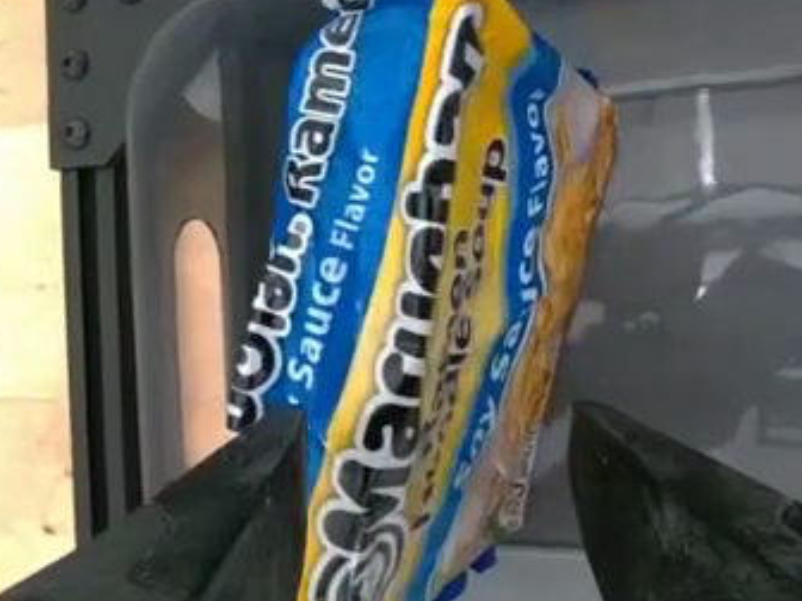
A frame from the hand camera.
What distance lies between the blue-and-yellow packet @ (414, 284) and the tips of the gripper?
1.0 in

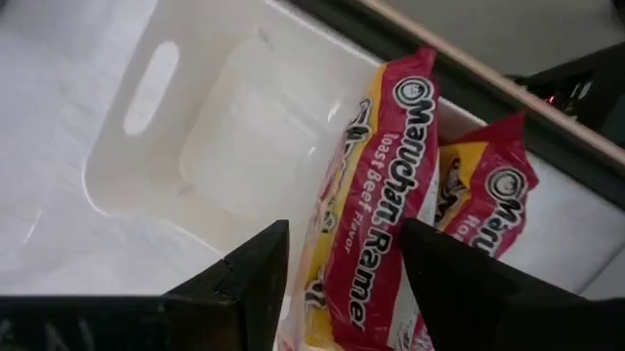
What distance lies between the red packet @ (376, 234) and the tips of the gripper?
0.4 in

